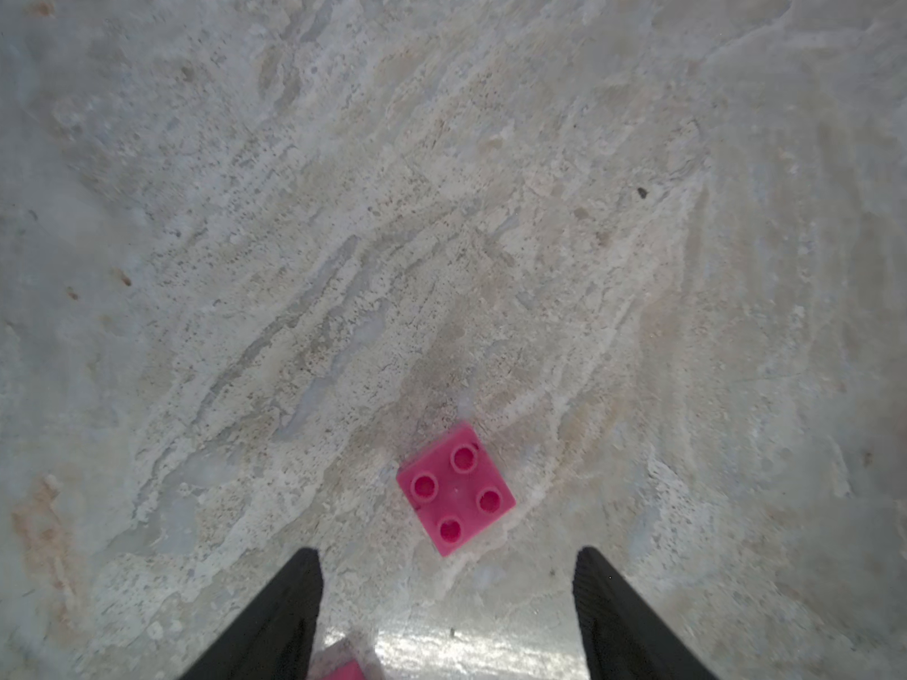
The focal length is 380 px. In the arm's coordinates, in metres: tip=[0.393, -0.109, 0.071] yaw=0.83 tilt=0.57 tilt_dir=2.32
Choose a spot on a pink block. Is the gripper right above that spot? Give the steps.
Pink block: pixel (458, 494)
Spot straight below the gripper: (443, 513)
Offset right in the image ~ 0.005 m
Offset up in the image ~ 0.006 m
Image right, in the arm's axes = (cos(yaw), sin(yaw)) = (cos(0.83), sin(0.83)) = (0.675, 0.738)
Image up, in the arm's axes = (-sin(yaw), cos(yaw)) = (-0.738, 0.675)
Move = offset right * image right + offset up * image up = 0.005 * (0.675, 0.738) + 0.006 * (-0.738, 0.675) = (-0.001, 0.008) m
Target = tip + move = (0.393, -0.109) + (-0.001, 0.008) = (0.392, -0.101) m
Length of the move = sqrt((-0.001)**2 + 0.008**2) = 0.008 m
Lined up (within 0.02 m)? 0.008 < 0.02, so yes
